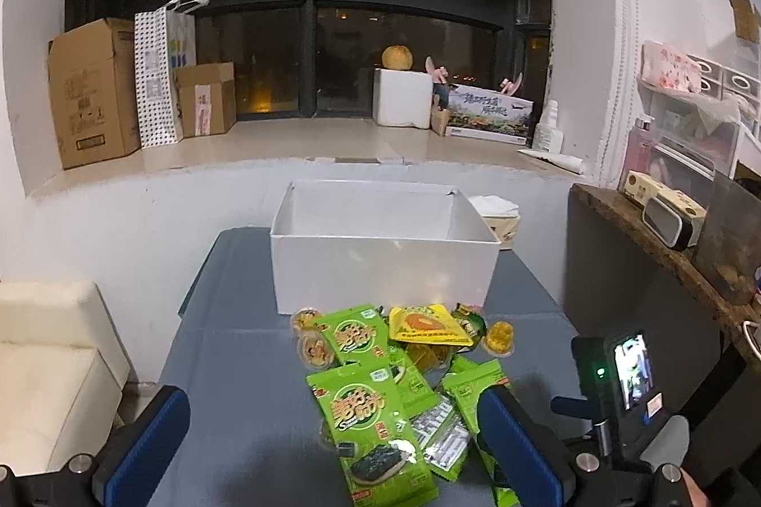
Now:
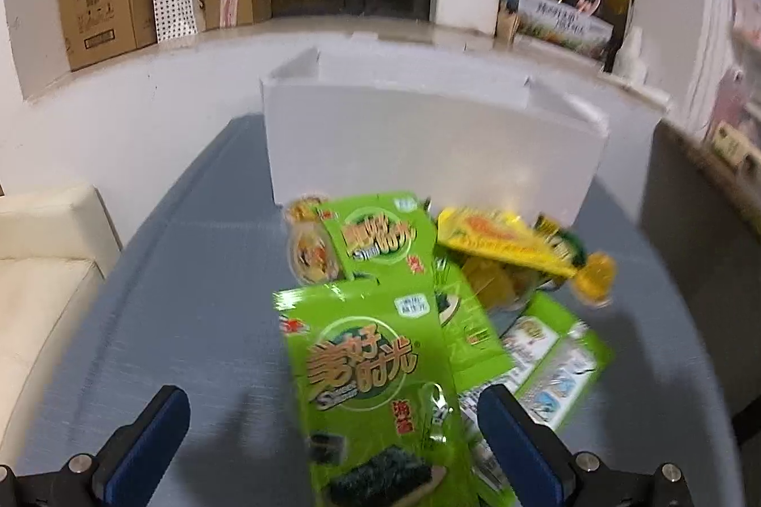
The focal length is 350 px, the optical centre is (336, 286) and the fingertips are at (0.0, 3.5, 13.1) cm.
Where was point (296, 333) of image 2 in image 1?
[322, 396]
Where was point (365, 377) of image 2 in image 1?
[361, 413]
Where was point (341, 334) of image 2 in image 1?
[345, 393]
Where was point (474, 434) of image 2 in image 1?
[423, 439]
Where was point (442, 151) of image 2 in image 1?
[389, 273]
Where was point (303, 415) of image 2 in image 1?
[333, 434]
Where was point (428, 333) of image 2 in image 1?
[389, 388]
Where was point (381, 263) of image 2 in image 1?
[358, 353]
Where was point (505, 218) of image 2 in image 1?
[433, 310]
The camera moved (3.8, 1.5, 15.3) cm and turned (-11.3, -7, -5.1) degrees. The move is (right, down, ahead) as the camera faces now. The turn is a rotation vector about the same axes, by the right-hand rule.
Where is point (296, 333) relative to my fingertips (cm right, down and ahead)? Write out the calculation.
Same point in image 1: (322, 396)
Lens distortion: small
Corrected for the turn = (322, 396) rotated by (11.3, 7, 5.1) degrees = (358, 324)
Shift in x = 358 - 296 = 62 px
Pixels from centre = 358 - 336 = 22 px
Depth = (focal length × move right - pixels from centre × move ahead) / shift = (350 × 3.8 - 22 × 15.3) / 62 = (1330 - 336.6) / 62 = 993.4 / 62 = 16.0 cm
Right of the camera = (x - centre x) × depth / focal length = (296 - 336) × 16.0 / 350 = -1.8 cm
Down from the camera = (y - centre y) × depth / focal length = (333 - 286) × 16.0 / 350 = 2.1 cm
From the fingertips = (right, down, depth) - fingertips = (-1.8, 2.1, 16.0) - (0.0, 3.5, 13.1) = (-1.8, -1.4, 2.9) cm
Between the fingers? no
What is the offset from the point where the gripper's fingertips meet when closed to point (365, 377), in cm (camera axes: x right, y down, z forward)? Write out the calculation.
Same point in image 1: (361, 413)
Lens distortion: too large to triangulate
Depth ≈ 14.6 cm
Right of the camera = (x - centre x) × depth / focal length = (365 - 336) × 14.6 / 350 = 1.2 cm
Down from the camera = (y - centre y) × depth / focal length = (377 - 286) × 14.6 / 350 = 3.8 cm
From the fingertips = (right, down, depth) - fingertips = (1.2, 3.8, 14.6) - (0.0, 3.5, 13.1) = (1.2, 0.3, 1.5) cm
Between the fingers? maybe
